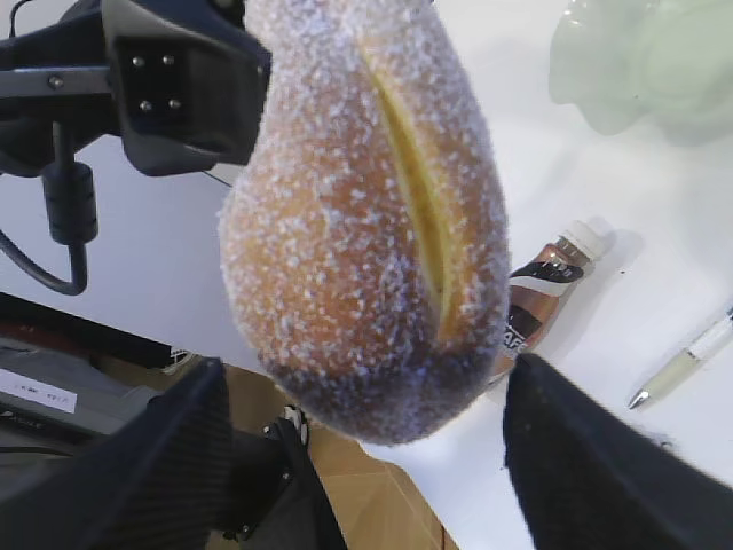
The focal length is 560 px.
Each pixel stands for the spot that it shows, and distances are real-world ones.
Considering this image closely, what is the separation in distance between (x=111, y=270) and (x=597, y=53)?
98.5cm

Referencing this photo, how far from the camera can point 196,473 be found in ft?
0.324

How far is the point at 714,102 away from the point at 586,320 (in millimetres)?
197

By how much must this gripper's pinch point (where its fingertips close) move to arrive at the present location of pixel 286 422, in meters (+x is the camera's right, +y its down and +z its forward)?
(-0.095, 0.174, 0.543)

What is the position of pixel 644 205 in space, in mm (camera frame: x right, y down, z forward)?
(224, -38, 460)

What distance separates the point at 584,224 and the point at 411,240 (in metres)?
0.443

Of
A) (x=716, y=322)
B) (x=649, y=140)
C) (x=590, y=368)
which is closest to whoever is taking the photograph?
(x=716, y=322)

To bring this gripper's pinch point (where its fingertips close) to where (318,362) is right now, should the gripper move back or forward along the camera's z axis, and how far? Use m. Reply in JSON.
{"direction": "back", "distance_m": 0.027}

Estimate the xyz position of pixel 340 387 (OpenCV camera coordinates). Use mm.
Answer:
(-5, 23, 96)

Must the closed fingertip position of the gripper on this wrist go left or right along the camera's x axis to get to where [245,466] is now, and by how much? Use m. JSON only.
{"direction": "left", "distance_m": 0.120}

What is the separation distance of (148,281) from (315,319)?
1194 mm

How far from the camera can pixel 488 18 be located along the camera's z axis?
0.715m

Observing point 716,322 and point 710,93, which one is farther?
point 710,93

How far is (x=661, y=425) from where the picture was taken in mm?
386

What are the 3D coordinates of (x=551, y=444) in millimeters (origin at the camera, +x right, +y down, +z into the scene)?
(30, 32, 94)

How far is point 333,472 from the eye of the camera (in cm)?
160.9

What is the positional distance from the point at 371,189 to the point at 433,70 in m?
0.020

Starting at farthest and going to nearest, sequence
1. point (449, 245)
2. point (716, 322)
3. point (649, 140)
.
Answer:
1. point (649, 140)
2. point (716, 322)
3. point (449, 245)

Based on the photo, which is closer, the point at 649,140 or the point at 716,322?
the point at 716,322

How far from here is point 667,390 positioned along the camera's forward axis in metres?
0.391

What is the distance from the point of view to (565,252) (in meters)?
0.451

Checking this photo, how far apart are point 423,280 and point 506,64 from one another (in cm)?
62.4

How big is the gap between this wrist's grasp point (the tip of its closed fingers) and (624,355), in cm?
36.1

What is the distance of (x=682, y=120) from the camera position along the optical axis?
465mm

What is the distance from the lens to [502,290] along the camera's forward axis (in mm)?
93

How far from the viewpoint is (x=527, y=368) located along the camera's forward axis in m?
0.107

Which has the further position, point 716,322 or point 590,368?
point 590,368
